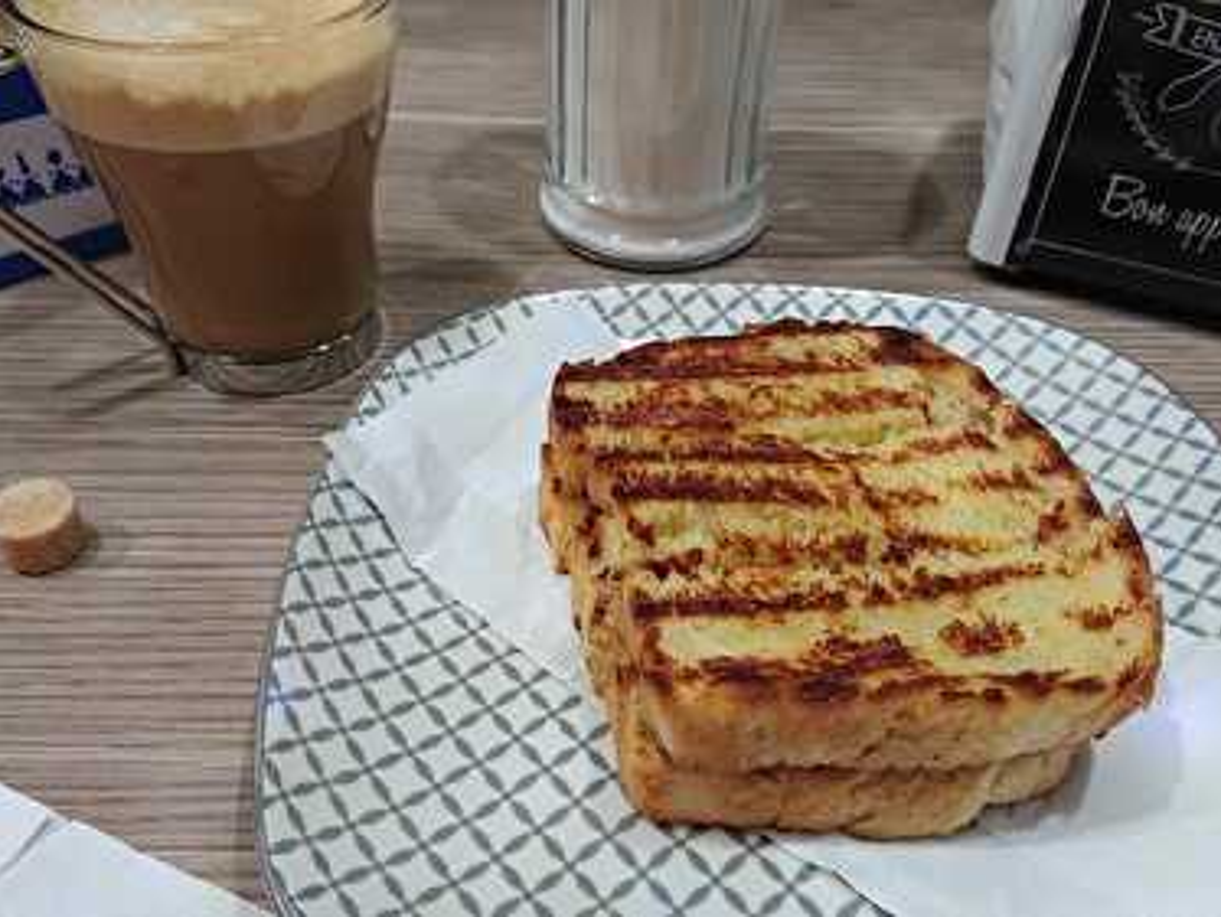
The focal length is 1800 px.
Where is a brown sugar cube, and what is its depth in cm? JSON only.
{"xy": [37, 527], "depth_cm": 33.4}
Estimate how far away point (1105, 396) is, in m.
0.364
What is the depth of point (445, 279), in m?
0.416
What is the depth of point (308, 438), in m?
0.371
